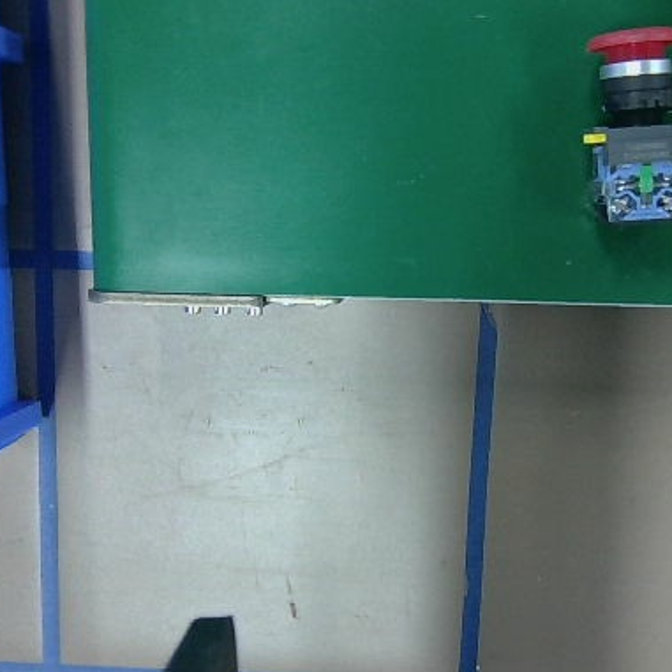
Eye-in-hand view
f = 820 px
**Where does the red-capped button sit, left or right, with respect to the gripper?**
right

